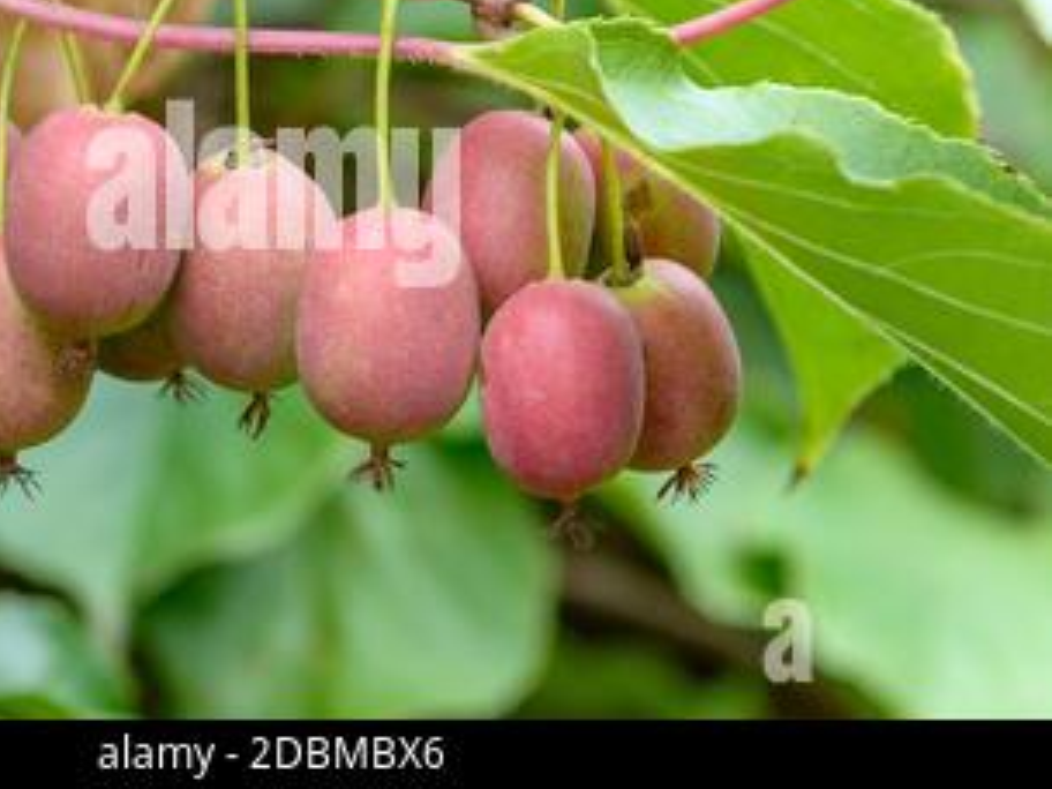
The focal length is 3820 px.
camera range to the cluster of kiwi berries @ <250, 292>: 37.5 cm
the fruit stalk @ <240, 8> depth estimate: 37.2 cm
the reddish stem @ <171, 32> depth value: 38.2 cm
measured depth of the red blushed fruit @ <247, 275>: 37.5 cm
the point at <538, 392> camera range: 36.8 cm
